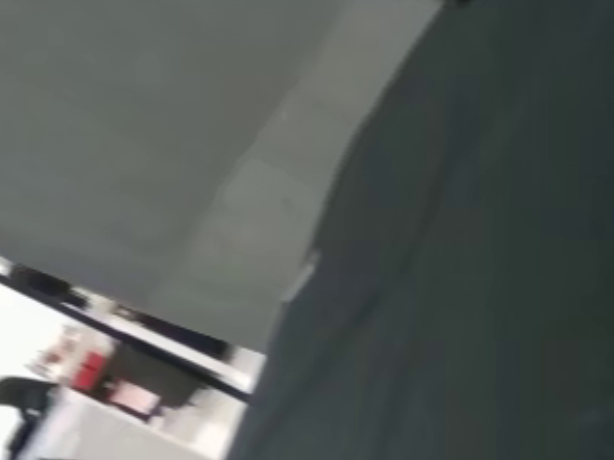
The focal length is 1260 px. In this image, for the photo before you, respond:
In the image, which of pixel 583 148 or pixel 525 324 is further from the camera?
pixel 583 148

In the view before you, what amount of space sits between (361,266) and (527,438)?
12.75 inches

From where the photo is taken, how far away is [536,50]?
0.52 metres

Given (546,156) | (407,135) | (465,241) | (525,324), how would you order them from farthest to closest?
1. (407,135)
2. (465,241)
3. (546,156)
4. (525,324)

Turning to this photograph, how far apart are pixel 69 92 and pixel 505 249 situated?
5.614 feet

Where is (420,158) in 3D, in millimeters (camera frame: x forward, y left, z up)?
(633, -56, 36)

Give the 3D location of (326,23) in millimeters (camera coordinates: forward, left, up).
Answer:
(1887, -30, 302)

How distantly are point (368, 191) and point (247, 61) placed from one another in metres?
1.25

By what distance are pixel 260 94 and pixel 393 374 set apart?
5.124 feet

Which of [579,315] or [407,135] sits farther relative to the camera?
[407,135]

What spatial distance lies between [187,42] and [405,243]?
142.7 centimetres

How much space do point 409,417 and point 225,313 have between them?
6.828 ft

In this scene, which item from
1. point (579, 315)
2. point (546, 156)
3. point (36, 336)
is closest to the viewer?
point (579, 315)

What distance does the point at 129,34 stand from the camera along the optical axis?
1.95m

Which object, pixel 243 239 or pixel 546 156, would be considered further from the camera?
pixel 243 239

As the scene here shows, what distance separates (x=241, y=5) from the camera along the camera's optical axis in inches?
73.93

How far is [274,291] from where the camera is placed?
94.36 inches

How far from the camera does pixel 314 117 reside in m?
2.02

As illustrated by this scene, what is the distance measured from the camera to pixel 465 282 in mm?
434

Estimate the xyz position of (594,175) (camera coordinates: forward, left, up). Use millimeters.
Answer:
(366, -84, 16)

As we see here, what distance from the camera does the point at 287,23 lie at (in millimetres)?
1893

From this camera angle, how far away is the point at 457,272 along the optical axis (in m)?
0.45

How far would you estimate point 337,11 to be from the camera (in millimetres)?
1869
